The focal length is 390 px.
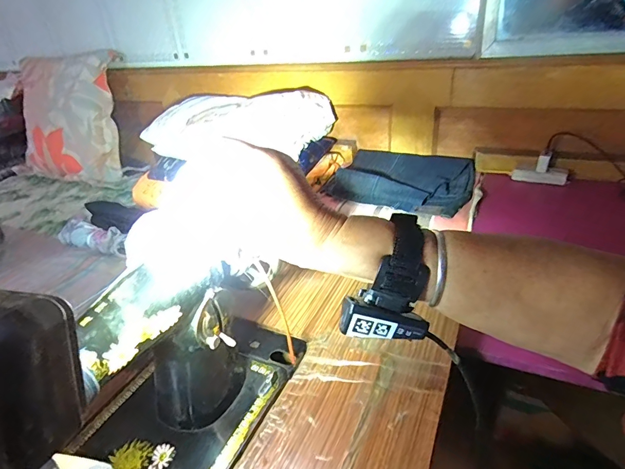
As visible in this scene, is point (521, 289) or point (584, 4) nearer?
point (521, 289)

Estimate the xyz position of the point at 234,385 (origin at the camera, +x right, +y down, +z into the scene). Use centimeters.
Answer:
(-9.0, 17.5, 45.6)

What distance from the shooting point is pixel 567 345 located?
288 mm

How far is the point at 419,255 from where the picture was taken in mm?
292

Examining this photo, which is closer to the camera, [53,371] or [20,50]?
[53,371]

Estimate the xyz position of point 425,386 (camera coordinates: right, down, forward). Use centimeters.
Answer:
(12.5, 16.8, 43.4)

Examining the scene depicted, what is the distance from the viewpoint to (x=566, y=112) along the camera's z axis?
2.913 feet

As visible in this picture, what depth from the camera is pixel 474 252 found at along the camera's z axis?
288mm

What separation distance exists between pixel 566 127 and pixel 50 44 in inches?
68.49

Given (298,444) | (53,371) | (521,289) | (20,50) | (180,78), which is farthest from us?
(20,50)

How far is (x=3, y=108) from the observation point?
1466 millimetres

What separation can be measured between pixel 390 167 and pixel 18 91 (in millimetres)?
1439

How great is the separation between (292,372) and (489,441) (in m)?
0.805

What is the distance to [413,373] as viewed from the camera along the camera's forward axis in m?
0.445

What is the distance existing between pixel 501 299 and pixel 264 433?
275mm

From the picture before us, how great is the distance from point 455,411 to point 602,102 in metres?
0.841

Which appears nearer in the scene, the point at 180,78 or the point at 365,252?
the point at 365,252

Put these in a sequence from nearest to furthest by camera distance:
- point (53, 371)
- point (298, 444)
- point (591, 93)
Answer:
1. point (53, 371)
2. point (298, 444)
3. point (591, 93)

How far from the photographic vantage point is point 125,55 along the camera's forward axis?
134.7cm

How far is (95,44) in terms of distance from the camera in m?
1.390

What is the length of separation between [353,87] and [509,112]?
39.5cm

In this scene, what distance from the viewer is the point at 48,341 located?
0.467 feet

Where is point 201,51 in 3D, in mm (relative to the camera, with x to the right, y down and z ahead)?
(-343, -568, 1219)
